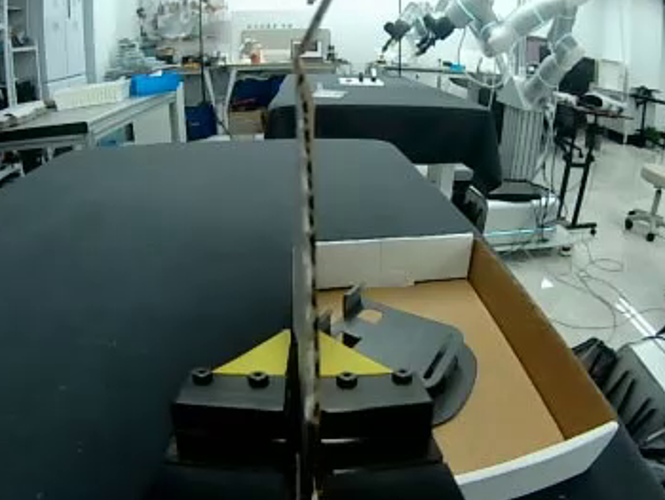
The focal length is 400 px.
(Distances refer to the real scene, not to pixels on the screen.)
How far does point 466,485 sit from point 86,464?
182 mm

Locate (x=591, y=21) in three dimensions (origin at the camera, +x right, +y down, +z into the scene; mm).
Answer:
(3841, -3059, 4156)

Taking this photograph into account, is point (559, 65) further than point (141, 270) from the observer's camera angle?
Yes

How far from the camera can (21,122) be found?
1132 mm

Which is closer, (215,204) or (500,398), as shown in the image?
(500,398)

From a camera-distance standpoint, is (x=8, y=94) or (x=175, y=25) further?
(x=175, y=25)

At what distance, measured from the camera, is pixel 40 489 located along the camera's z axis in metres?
0.137

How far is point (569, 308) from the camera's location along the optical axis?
1.452m

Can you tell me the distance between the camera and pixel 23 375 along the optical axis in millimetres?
203

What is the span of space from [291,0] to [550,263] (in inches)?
152.66

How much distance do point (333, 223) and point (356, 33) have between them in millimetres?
4390

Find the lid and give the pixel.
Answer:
(306, 162)

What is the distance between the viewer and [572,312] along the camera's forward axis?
1.424 metres

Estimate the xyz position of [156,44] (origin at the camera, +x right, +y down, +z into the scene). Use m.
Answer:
(-2.092, -2.414, 3.989)

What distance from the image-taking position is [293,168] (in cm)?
59.7

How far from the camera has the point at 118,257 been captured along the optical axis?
34.8cm

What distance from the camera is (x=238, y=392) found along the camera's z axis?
0.260 feet

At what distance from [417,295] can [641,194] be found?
3490 millimetres
